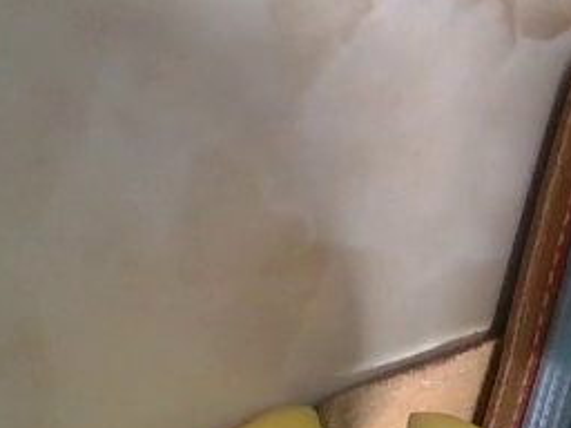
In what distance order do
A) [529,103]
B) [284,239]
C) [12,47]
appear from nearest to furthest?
[12,47], [284,239], [529,103]

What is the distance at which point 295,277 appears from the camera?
3.43 inches

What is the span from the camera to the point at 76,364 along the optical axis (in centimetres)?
7.2

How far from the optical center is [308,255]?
87 millimetres

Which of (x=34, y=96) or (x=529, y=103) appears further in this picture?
(x=529, y=103)

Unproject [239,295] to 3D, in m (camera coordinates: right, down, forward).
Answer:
(-0.004, 0.007, 0.082)

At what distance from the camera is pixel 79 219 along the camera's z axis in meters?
0.066

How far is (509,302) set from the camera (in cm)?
12.3

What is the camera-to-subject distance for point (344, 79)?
0.080 meters

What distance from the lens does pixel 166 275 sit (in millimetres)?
75

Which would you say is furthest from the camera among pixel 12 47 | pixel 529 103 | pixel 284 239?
pixel 529 103

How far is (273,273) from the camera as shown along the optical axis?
0.276 ft

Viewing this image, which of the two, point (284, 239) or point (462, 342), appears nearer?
point (284, 239)

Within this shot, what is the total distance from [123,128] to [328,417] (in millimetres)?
48

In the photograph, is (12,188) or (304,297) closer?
(12,188)

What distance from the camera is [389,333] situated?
10.3 cm

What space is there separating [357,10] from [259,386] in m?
0.038

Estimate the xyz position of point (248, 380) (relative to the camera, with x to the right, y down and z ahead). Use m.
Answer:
(-0.003, 0.016, 0.088)

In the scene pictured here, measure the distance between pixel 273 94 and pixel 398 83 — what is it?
0.056 feet

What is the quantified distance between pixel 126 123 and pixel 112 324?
0.017 meters

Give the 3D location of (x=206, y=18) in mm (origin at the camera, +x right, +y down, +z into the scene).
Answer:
(-6, -15, 67)

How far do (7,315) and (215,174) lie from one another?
0.020 meters
